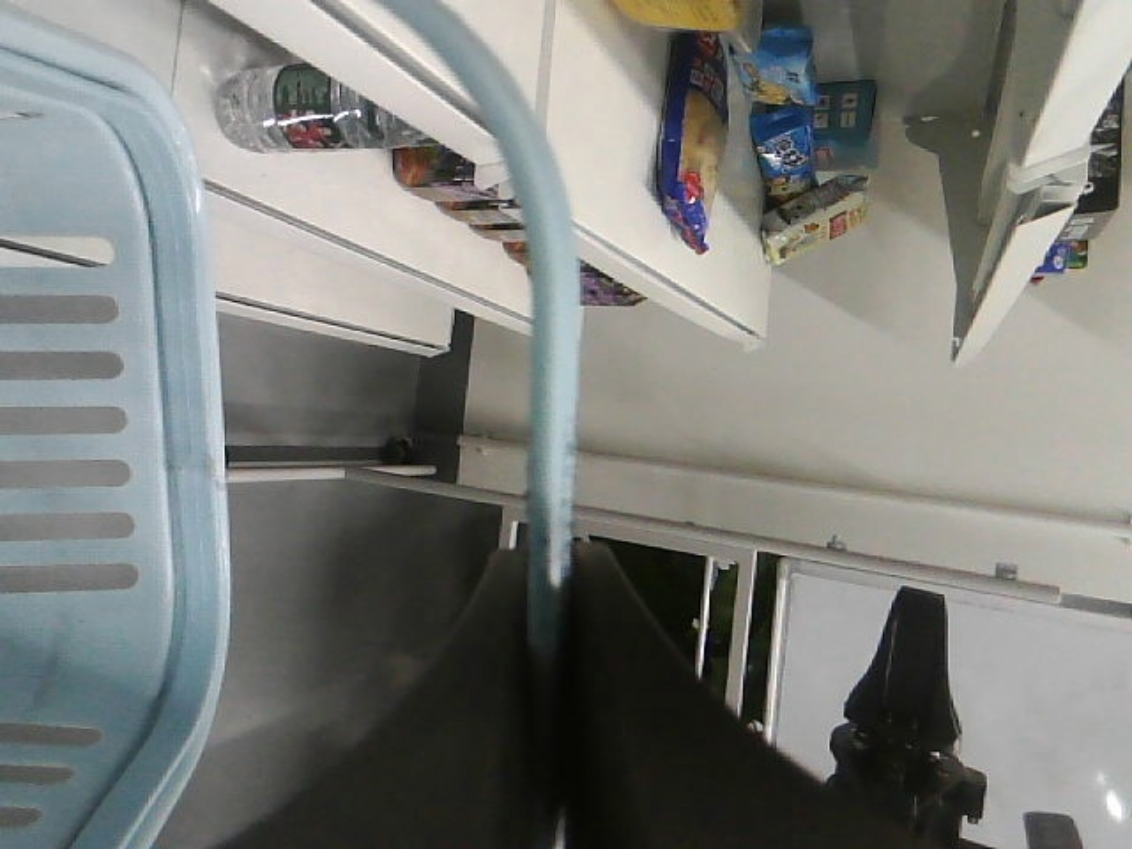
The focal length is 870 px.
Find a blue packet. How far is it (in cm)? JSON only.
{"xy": [784, 131], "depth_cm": 111.6}
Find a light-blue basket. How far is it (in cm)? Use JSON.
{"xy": [112, 434], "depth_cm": 26.8}
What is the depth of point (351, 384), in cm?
160.0
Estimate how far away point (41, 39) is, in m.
0.215
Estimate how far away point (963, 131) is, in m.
1.253
